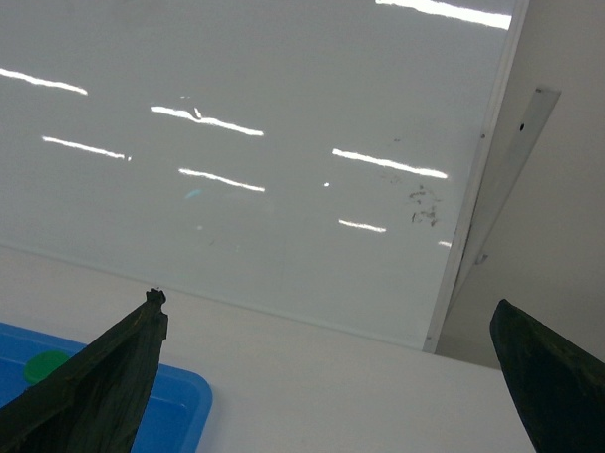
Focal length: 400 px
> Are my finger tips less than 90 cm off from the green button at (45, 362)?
yes
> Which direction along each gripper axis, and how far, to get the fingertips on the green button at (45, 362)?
left: 24.0 cm, down: 22.7 cm, forward: 17.1 cm
